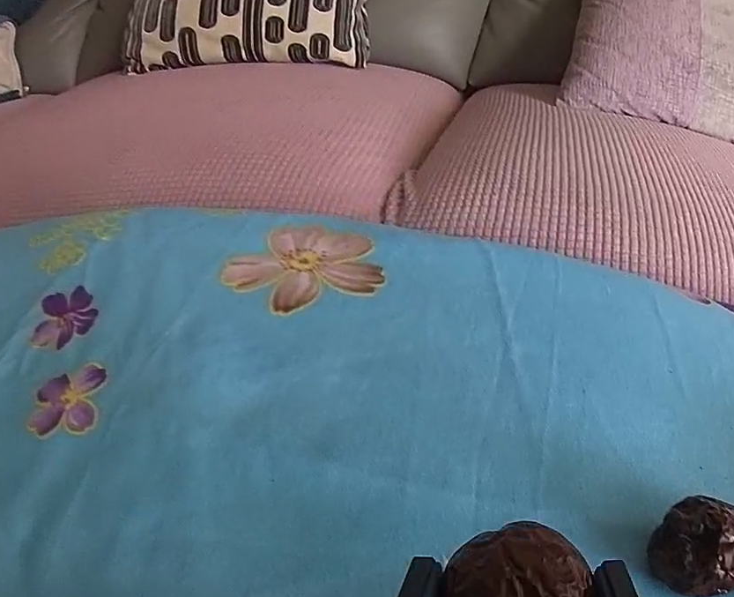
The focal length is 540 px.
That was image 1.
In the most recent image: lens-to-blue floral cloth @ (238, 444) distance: 7.9 in.
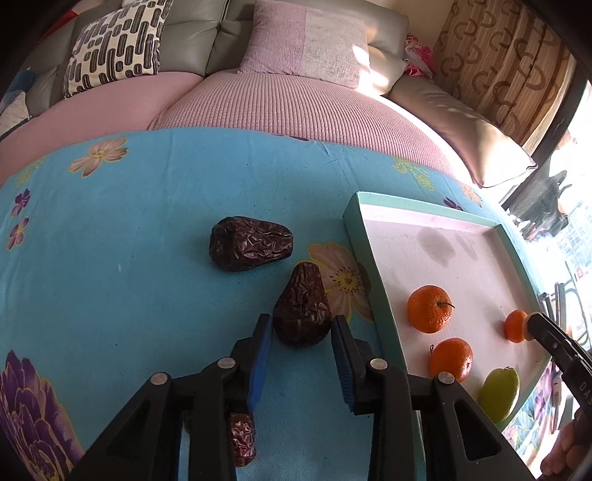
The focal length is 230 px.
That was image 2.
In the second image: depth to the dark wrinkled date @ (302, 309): 4.6 in.
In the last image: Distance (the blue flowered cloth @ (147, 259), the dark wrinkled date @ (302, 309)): 4.4 in.
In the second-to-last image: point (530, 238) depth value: 14.2 in.
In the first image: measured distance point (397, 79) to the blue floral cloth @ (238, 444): 25.5 in.
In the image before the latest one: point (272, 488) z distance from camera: 7.3 in.
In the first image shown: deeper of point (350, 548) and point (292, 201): Point (292, 201).
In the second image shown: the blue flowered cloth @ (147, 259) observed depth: 5.2 in.
